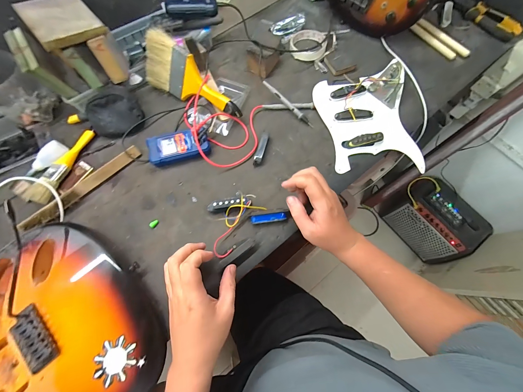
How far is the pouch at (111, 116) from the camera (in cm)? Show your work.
Edges: (85, 115), (145, 115)
Physical size parallel to the image plane: about 11.7 cm
Size in the image = 145 - 85 = 60 px
Focal length: about 230 px
Distance = focal length * physical size / size in the image = 230 * 11.7 / 60 = 44.9 cm
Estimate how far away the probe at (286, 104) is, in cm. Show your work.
Edges: (263, 80), (312, 127)
Physical size parallel to the image plane: about 14.4 cm
Size in the image = sqrt((312 - 263)^2 + (127 - 80)^2) = 68 px
Distance = focal length * physical size / size in the image = 230 * 14.4 / 68 = 48.7 cm
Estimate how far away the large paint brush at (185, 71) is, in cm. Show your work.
Edges: (145, 34), (240, 117)
Physical size parallel to the image plane: about 25.3 cm
Size in the image = sqrt((240 - 145)^2 + (117 - 34)^2) = 126 px
Distance = focal length * physical size / size in the image = 230 * 25.3 / 126 = 46.2 cm
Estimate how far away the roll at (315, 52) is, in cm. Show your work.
Edges: (289, 45), (327, 45)
Physical size parallel to the image plane: about 9.0 cm
Size in the image = 327 - 289 = 38 px
Distance = focal length * physical size / size in the image = 230 * 9.0 / 38 = 54.5 cm
